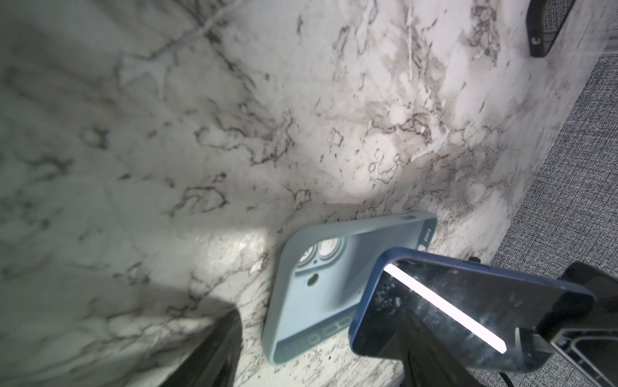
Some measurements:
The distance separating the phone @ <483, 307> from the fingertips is 0.103 m.
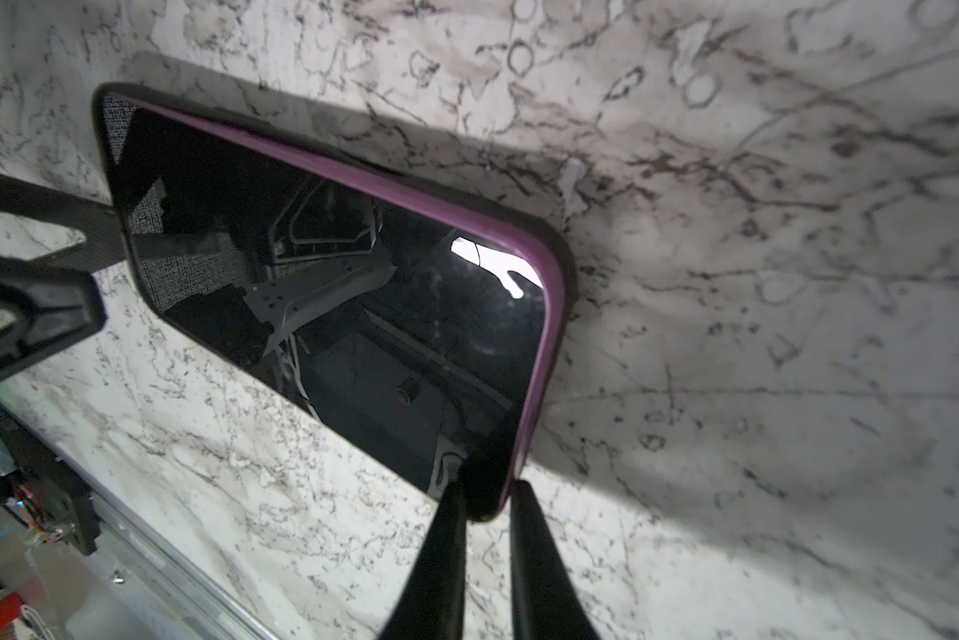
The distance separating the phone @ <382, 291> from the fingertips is 0.053 m.
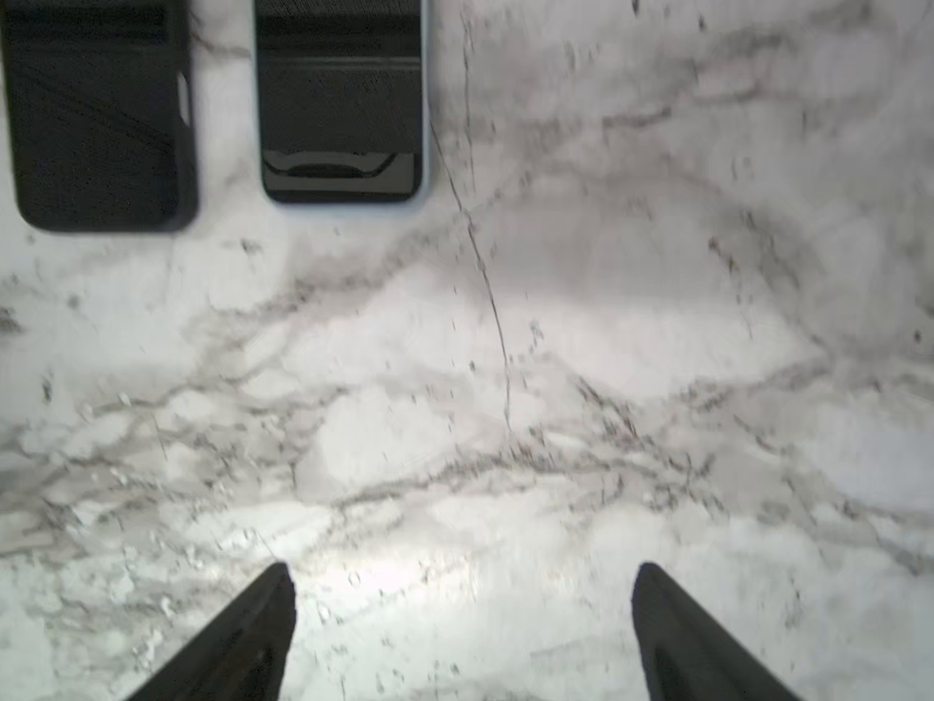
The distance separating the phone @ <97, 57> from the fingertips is 0.239 m.
